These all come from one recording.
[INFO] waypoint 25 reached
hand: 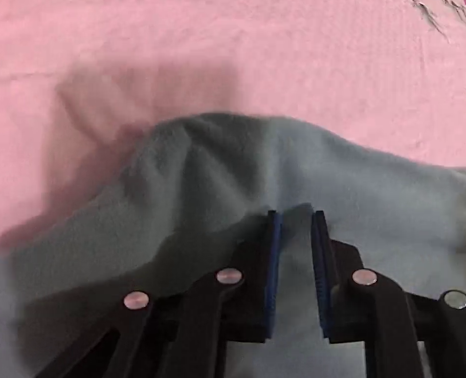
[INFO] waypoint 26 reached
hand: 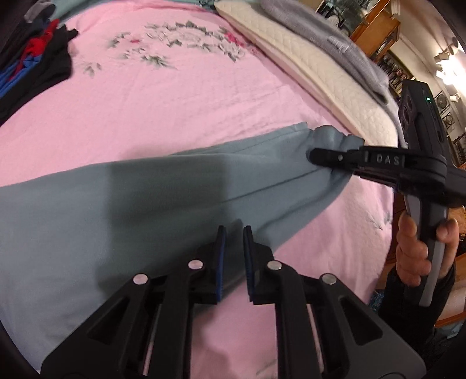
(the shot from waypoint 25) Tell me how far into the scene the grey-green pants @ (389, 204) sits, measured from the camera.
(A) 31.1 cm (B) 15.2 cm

(B) 15.2 cm

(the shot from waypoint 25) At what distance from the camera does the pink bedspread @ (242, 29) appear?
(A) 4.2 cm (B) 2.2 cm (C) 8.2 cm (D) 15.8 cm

(D) 15.8 cm

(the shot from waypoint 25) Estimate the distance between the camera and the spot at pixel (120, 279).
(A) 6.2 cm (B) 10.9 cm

(B) 10.9 cm

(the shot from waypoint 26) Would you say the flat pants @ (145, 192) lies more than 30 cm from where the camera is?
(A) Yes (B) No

(B) No

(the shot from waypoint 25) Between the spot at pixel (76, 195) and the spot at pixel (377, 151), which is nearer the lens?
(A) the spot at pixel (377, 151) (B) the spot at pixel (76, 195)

(B) the spot at pixel (76, 195)

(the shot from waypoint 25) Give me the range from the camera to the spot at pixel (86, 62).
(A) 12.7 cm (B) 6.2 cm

(A) 12.7 cm

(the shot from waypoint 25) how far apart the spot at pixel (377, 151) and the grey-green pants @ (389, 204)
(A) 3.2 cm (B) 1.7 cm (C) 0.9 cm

(A) 3.2 cm

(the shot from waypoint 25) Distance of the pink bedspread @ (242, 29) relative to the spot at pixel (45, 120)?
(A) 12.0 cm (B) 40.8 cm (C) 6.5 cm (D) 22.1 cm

(A) 12.0 cm

